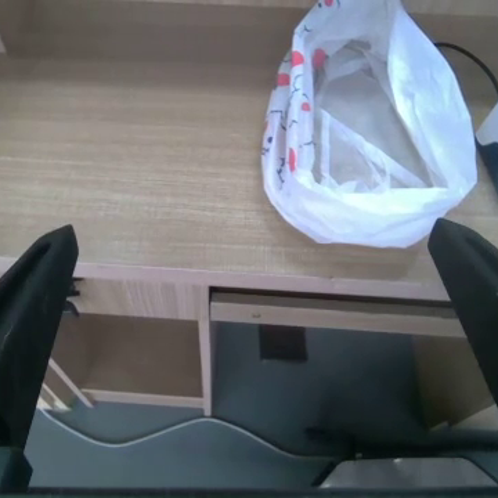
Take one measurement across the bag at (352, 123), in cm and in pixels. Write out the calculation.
Actual size ≈ 19.8 cm
Edge pixels: (266, 123), (471, 123)
Apparent size = 471 - 266 = 205 px
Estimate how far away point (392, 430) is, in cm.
98.7
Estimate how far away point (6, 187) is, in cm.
47.3
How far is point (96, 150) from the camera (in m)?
0.50
